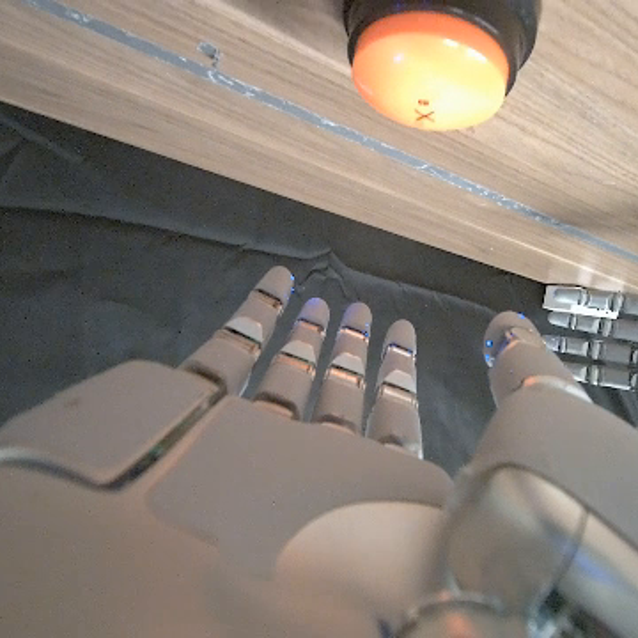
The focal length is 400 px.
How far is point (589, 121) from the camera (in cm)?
23.6
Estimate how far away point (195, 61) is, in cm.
26.6
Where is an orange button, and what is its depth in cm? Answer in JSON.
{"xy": [429, 61], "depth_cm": 15.7}
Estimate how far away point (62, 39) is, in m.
0.277
